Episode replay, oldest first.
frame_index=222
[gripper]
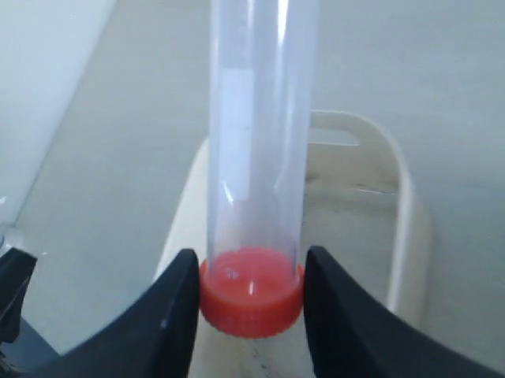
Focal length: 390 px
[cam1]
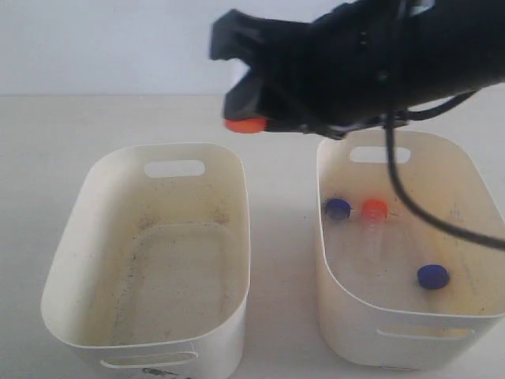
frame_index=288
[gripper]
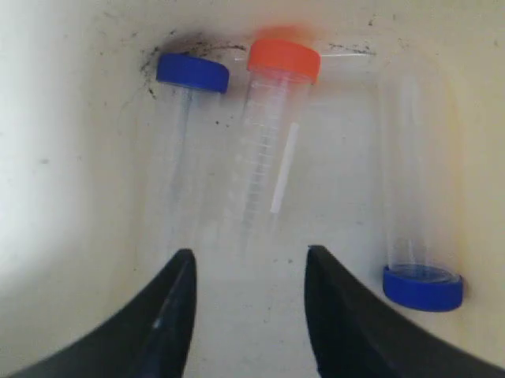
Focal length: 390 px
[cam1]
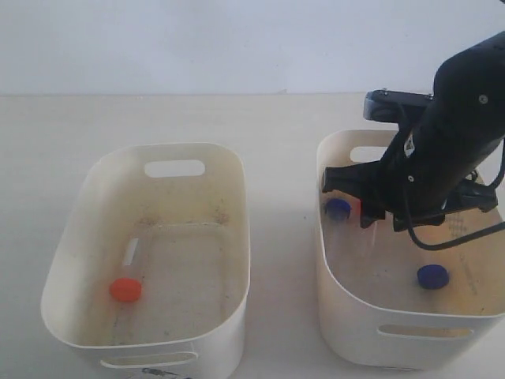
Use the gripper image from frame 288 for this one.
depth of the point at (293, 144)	21 cm
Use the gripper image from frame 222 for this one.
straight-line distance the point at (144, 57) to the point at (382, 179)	50 cm
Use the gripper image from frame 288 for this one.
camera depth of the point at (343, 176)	20 cm
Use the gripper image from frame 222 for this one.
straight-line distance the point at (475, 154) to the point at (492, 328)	14 cm
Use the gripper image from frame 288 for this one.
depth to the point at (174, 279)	10 cm
